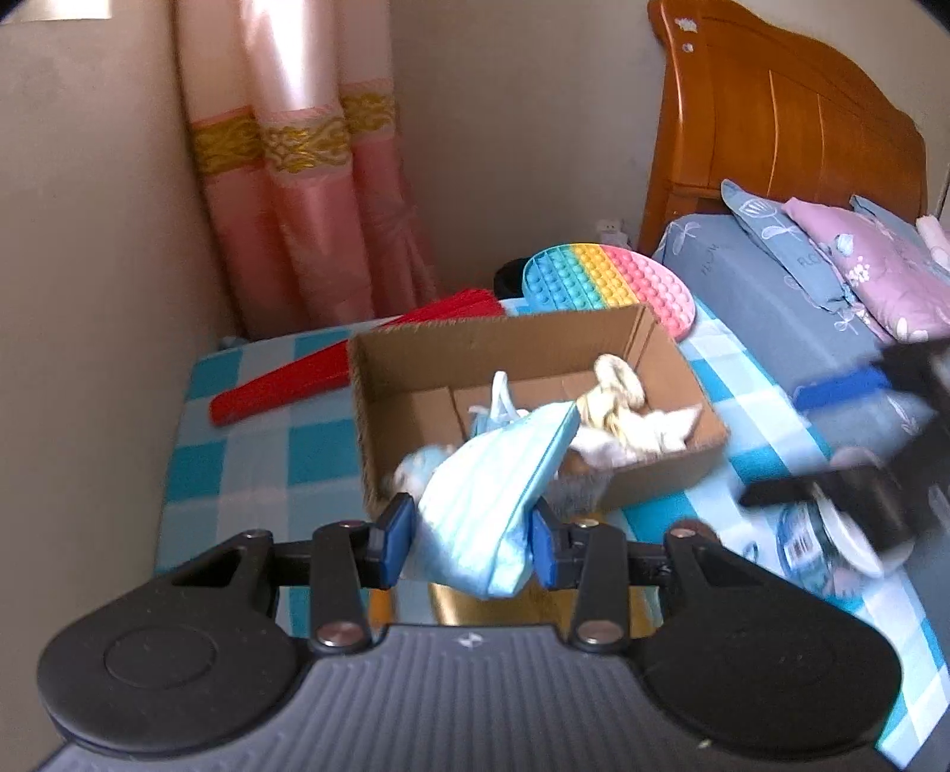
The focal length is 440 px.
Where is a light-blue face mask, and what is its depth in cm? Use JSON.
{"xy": [469, 545], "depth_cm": 12.7}
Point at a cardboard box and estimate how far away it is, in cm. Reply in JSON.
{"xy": [417, 379], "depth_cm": 33.3}
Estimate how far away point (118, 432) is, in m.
0.234
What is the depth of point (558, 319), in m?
0.321
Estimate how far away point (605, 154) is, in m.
1.001
